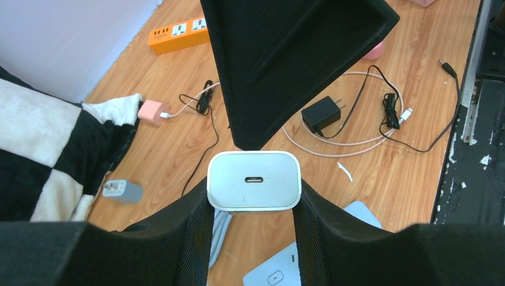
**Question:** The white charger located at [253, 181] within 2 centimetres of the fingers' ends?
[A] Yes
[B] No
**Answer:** B

